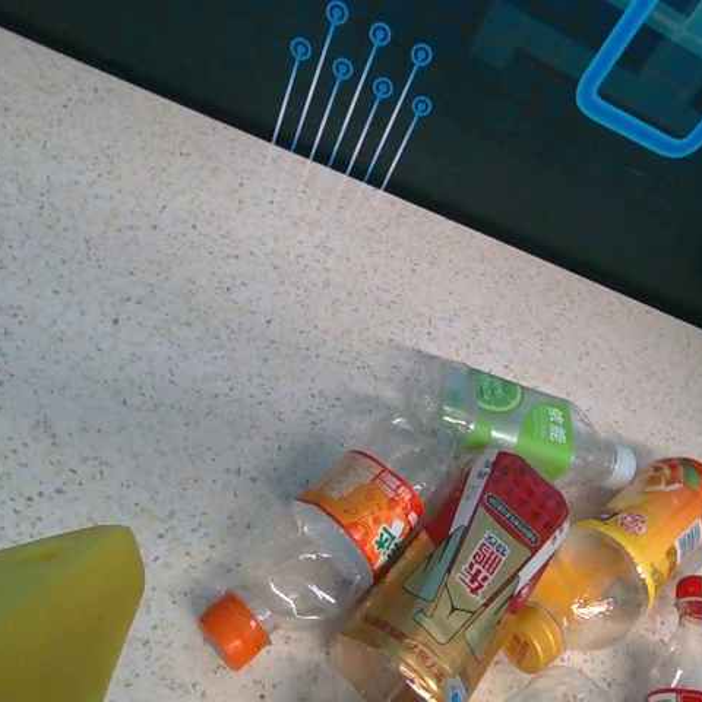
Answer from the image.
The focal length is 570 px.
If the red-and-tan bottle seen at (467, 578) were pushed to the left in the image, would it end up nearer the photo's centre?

Yes

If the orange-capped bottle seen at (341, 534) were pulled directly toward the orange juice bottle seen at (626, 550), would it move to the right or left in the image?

Right

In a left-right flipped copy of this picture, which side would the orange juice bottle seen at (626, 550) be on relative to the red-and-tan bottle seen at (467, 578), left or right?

Left

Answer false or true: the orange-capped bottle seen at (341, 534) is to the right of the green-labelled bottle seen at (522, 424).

False

